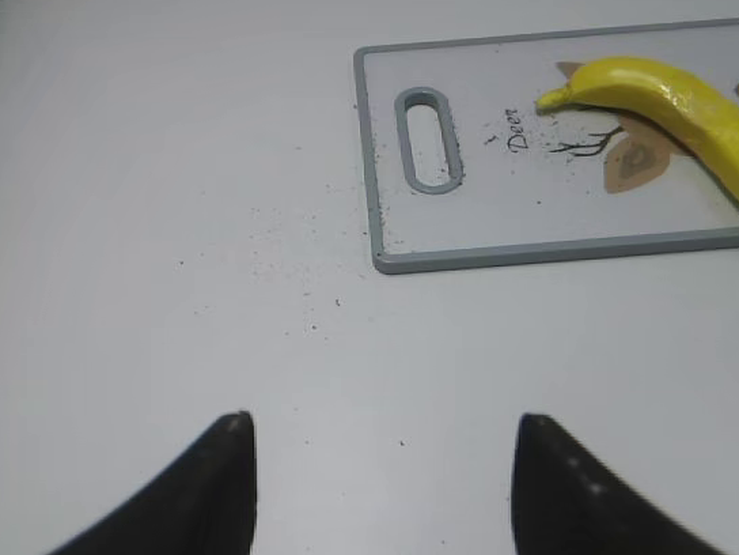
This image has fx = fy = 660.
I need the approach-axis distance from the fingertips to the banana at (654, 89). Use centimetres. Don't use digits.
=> thirty-seven centimetres
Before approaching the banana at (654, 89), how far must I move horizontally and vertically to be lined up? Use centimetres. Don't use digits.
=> nineteen centimetres to the right, then four centimetres up
